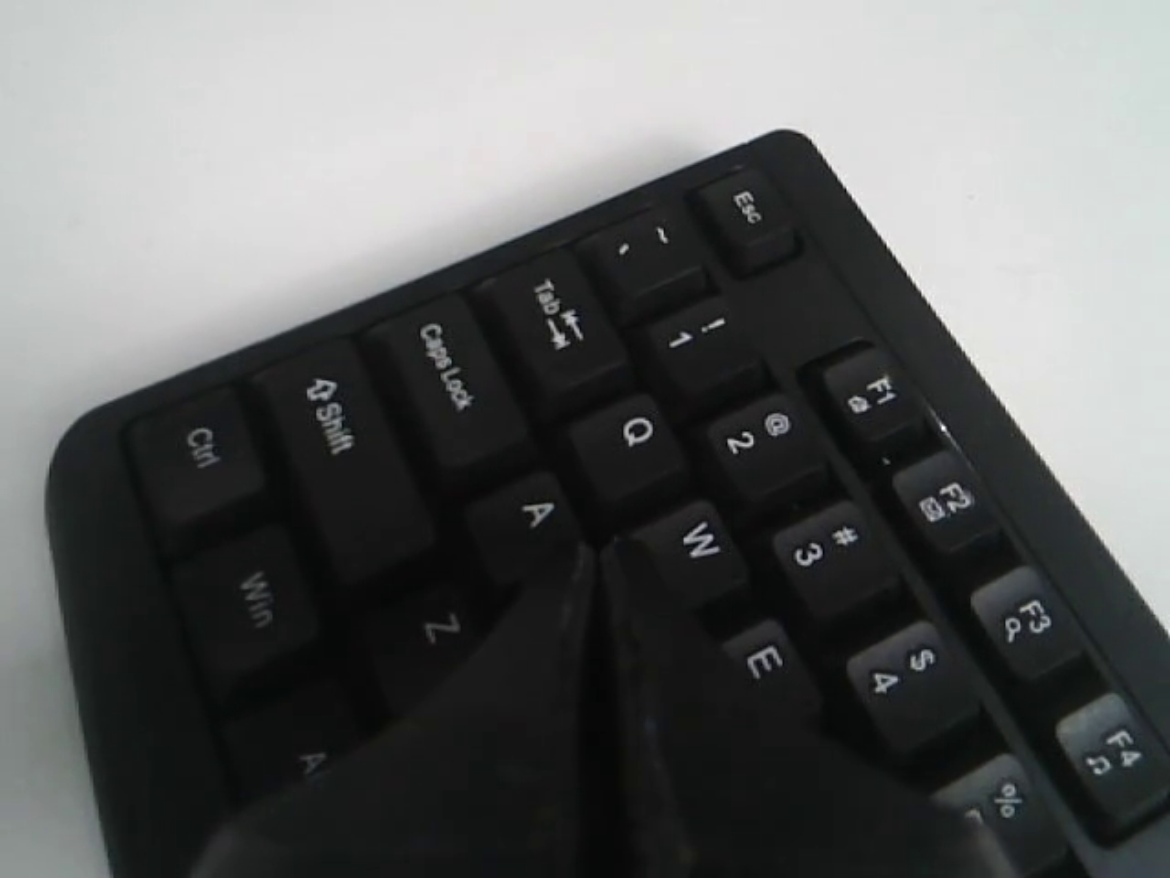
Would the key near (351,476) be too wide to fit between fingers spread 3 centimetres apart?
[a] Yes
[b] No
-> b
Given that the keyboard near (701,370) won't move, must the key near (351,476) go left or right to reach it?
[a] left
[b] right
-> b
